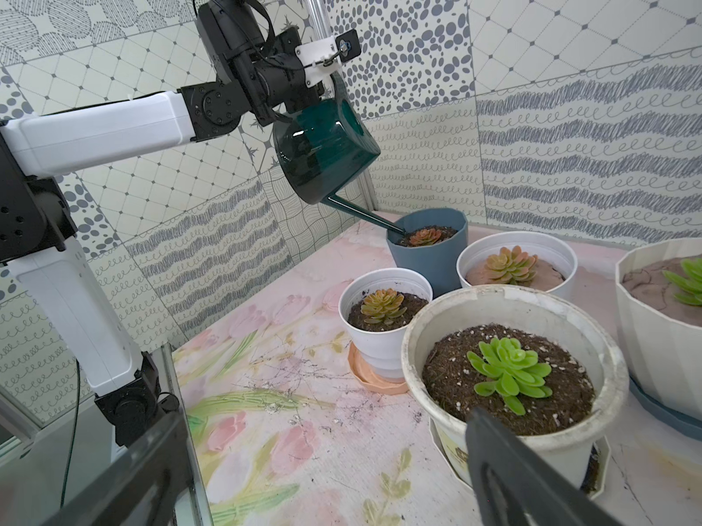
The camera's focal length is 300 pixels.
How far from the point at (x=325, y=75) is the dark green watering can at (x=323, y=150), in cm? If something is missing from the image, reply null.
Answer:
10.2 centimetres
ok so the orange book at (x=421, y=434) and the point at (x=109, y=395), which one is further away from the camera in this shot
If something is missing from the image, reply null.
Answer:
null
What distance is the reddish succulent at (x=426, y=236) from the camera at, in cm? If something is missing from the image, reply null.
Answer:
53.1 centimetres
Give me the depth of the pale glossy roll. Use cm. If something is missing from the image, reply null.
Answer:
null
